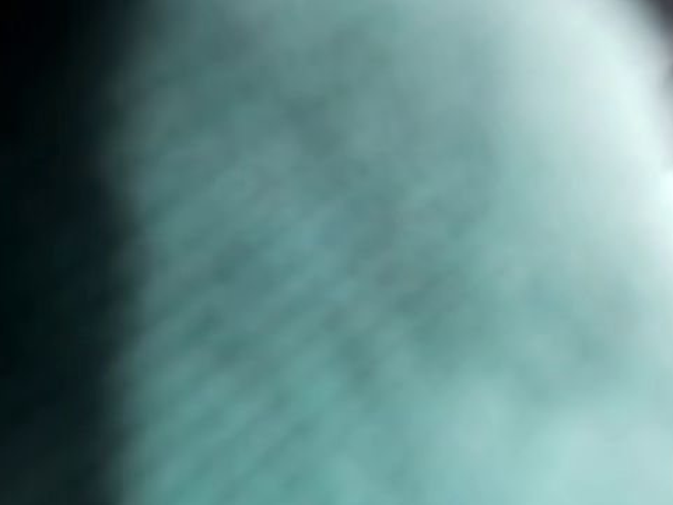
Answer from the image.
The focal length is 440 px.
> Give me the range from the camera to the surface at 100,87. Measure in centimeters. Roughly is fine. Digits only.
7
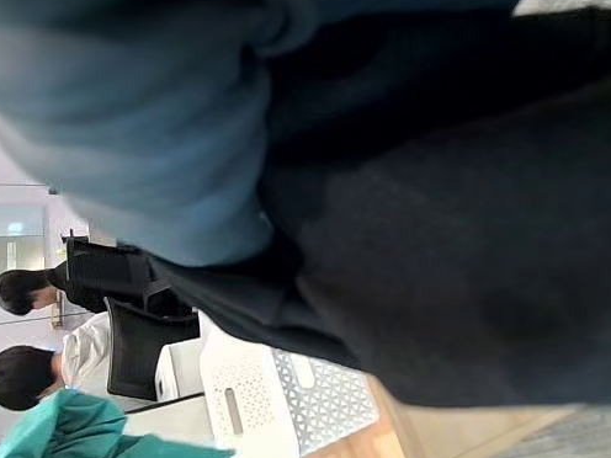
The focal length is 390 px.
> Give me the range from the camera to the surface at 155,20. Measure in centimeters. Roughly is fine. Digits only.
5
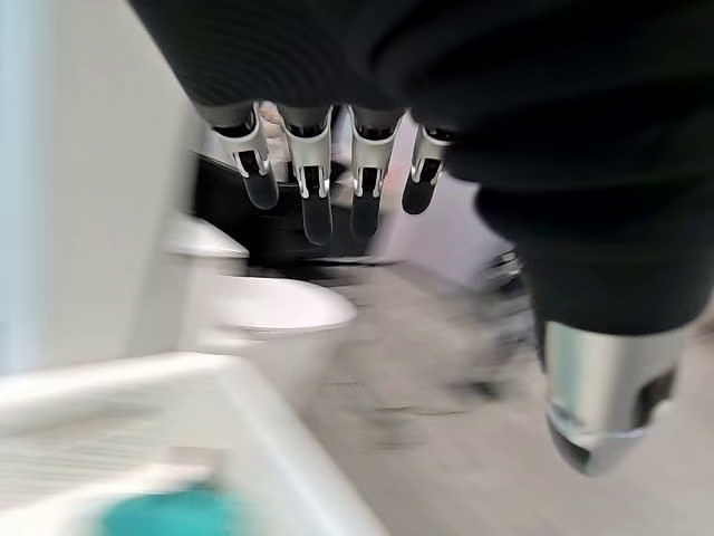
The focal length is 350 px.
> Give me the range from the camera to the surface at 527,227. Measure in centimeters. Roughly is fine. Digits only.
8
